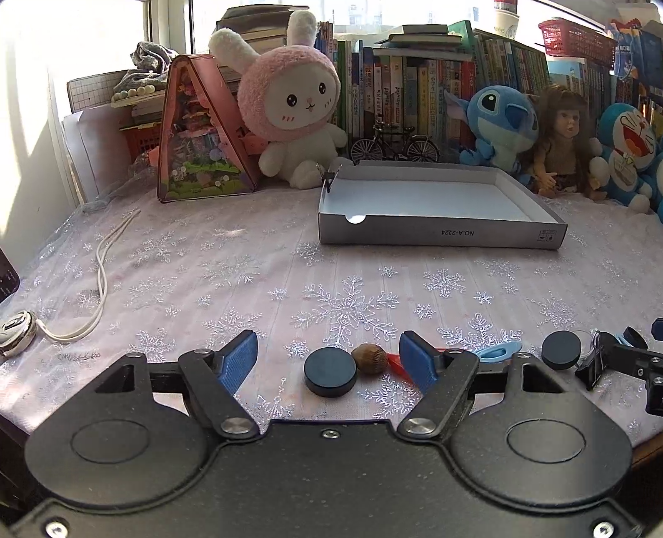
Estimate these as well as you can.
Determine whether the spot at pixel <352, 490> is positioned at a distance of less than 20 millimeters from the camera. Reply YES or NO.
NO
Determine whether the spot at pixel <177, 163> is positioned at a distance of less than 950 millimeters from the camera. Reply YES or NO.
YES
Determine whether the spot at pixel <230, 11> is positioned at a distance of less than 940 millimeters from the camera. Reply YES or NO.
YES
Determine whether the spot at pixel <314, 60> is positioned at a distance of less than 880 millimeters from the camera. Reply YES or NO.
YES
